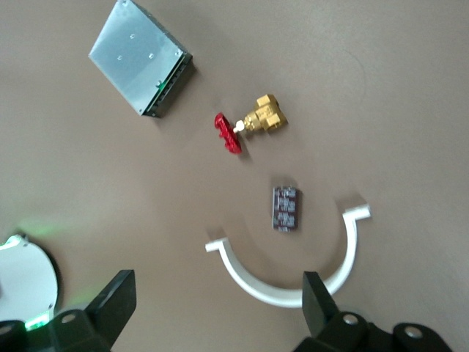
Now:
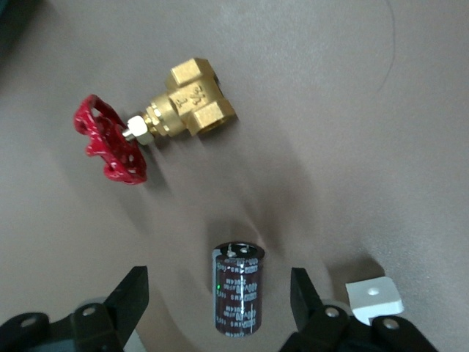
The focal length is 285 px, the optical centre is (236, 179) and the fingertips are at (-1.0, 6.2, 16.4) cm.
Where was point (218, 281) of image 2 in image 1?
[275, 202]
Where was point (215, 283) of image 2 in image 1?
[273, 204]
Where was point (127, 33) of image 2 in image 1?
[235, 84]
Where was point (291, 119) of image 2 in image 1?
[314, 122]
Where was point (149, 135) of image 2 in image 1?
[244, 130]
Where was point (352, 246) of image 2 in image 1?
[348, 188]
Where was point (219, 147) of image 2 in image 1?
[278, 137]
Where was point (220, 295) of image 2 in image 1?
[275, 208]
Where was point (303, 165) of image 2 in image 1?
[321, 146]
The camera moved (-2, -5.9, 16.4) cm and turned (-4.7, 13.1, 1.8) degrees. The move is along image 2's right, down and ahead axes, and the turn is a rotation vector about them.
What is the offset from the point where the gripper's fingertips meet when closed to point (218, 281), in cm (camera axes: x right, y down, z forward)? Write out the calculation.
In image 1: (275, 202)
Lens distortion: small
With the camera's turn undone = (275, 202) rotated by (4.7, -13.1, -1.8) degrees = (210, 178)
Disparity in y = 178 − 281 = -103 px
Pixels from centre = 178 − 179 = -1 px
Depth = (focal length × move down − pixels from centre × move ahead) / disparity = (285 × (-5.9) − (-1) × 16.4) / (-103) = (-1681.5 − (-16.4)) / (-103) = -1665.1 / (-103) = 16.2 cm
Right of the camera = (x − centre x) × depth / focal length = (218 − 236) × 16.2 / 285 = -1.0 cm
Down from the camera = (y − centre y) × depth / focal length = (281 − 179) × 16.2 / 285 = 5.8 cm
From the fingertips = (right, down, depth) − fingertips = (-1.0, 5.8, 16.2) − (-1.0, 6.2, 16.4) = (0.0, -0.4, -0.2) cm
Would the fingertips close on that exact spot? yes
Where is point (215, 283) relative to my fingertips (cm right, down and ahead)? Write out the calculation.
In image 1: (273, 204)
Lens distortion: small
With the camera's turn undone = (273, 204) rotated by (4.7, -13.1, -1.8) degrees = (208, 180)
Disparity in y = 180 − 283 = -103 px
Pixels from centre = 180 − 179 = 1 px
Depth = (focal length × move down − pixels from centre × move ahead) / disparity = (285 × (-5.9) − 1 × 16.4) / (-103) = (-1681.5 − 16.4) / (-103) = -1697.9 / (-103) = 16.5 cm
Right of the camera = (x − centre x) × depth / focal length = (215 − 236) × 16.5 / 285 = -1.2 cm
Down from the camera = (y − centre y) × depth / focal length = (283 − 179) × 16.5 / 285 = 6.0 cm
From the fingertips = (right, down, depth) − fingertips = (-1.2, 6.0, 16.5) − (-1.0, 6.2, 16.4) = (-0.2, -0.2, 0.1) cm
Would the fingertips close on that exact spot? yes
